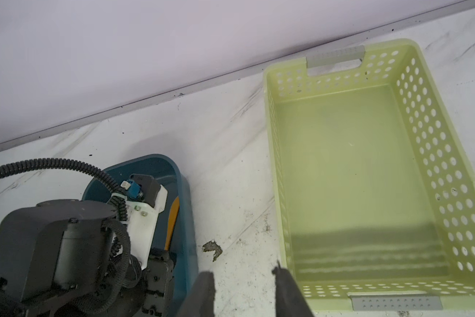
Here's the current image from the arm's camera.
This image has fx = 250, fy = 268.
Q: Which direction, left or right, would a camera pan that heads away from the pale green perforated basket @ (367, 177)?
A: left
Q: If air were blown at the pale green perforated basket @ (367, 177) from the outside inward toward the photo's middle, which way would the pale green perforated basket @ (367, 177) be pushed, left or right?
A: left
